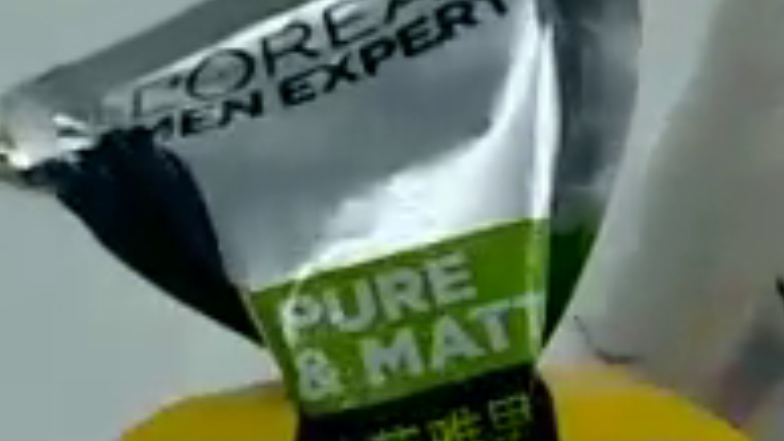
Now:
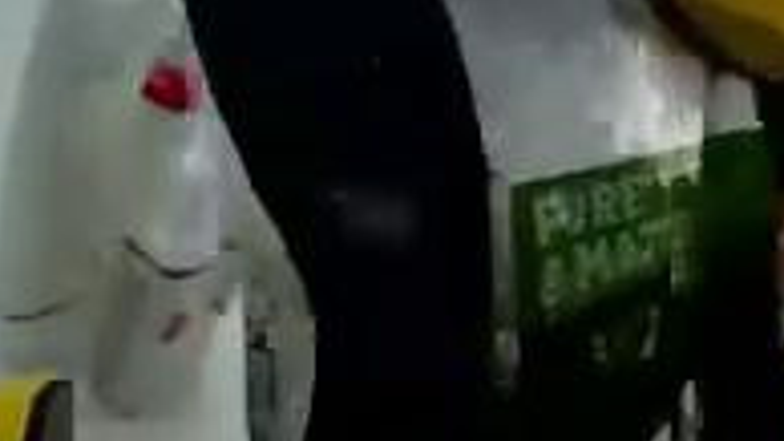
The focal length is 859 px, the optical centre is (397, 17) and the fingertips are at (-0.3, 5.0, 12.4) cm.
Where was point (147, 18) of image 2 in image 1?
out of view
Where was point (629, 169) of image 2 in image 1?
out of view
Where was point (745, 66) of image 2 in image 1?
out of view
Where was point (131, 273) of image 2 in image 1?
[777, 334]
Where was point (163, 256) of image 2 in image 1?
out of view
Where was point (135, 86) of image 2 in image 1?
out of view
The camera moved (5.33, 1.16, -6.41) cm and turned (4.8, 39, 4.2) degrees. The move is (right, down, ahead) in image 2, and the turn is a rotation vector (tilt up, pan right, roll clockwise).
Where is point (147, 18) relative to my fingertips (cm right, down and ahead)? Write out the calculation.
Match in image 1: out of view, so can't triangulate
Depth by eye ≈ 27.1 cm
Right of the camera ≈ -8.1 cm
Down from the camera ≈ 0.0 cm
Offset = (right, down, depth) - fingertips = (-8.1, 0.0, 27.1) - (-0.3, 5.0, 12.4) = (-7.8, -5.0, 14.7) cm
If I closed now, would that point be between the fingertips? no
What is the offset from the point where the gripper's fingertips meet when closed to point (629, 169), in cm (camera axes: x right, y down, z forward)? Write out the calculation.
Match in image 1: out of view, so can't triangulate
Depth by eye ≈ 11.1 cm
Right of the camera = (x - centre x) * depth / focal length = (629 - 397) * 11.1 / 859 = 3.0 cm
Down from the camera = (y - centre y) * depth / focal length = (169 - 17) * 11.1 / 859 = 2.0 cm
Offset = (right, down, depth) - fingertips = (3.0, 2.0, 11.1) - (-0.3, 5.0, 12.4) = (3.3, -3.0, -1.3) cm
If I closed now, would that point be between the fingertips? no
